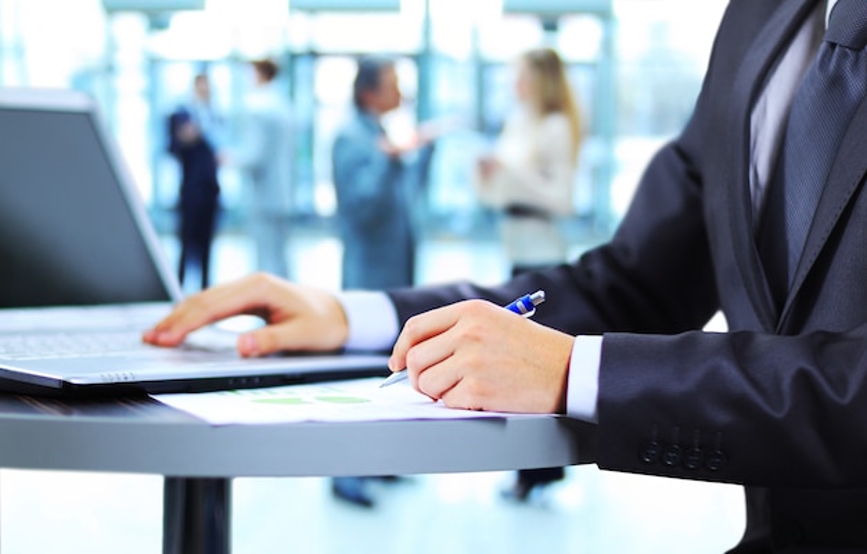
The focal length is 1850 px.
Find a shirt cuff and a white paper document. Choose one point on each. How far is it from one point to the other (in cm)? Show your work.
Shirt cuff: pixel (585, 378), depth: about 135.5 cm
White paper document: pixel (319, 405), depth: about 136.1 cm
Offset in the image plane: about 19.6 cm
Depth offset = 136.1 - 135.5 = 0.6 cm
Total distance = sqrt(offset in the image plane^2 + depth offset^2) = sqrt(19.6^2 + 0.6^2) = 19.6 cm
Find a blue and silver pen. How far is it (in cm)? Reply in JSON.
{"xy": [514, 306], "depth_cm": 142.2}
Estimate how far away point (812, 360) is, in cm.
136.0
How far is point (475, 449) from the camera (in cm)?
132.0
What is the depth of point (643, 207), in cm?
165.4
